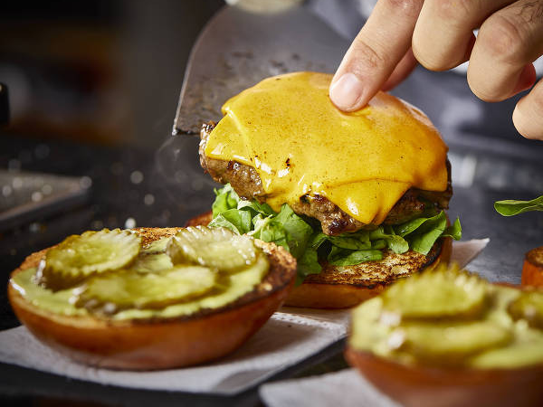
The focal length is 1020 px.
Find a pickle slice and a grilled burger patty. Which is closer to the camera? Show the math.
Pickle slice: pixel (146, 288), depth ≈ 35.5 cm
Grilled burger patty: pixel (316, 202), depth ≈ 43.1 cm
Depths: 35.5 < 43.1
Closer: pickle slice
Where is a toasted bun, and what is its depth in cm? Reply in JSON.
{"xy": [159, 331], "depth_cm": 34.5}
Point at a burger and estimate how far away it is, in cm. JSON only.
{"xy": [330, 186], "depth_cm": 42.5}
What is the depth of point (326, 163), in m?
0.427
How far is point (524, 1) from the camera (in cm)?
43.4
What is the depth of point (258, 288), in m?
0.365
